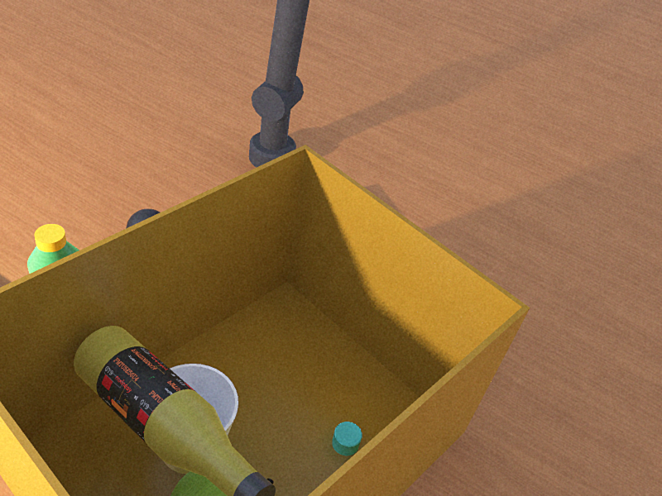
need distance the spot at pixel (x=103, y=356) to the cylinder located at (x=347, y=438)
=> 26.7 centimeters
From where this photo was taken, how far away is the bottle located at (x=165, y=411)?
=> 56.8 centimeters
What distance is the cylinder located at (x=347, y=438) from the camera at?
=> 72.0 centimeters
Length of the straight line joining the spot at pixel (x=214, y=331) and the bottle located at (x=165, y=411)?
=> 25.6 centimeters
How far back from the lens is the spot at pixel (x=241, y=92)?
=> 121.0 centimeters
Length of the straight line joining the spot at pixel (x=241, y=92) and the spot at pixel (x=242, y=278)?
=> 51.1 centimeters
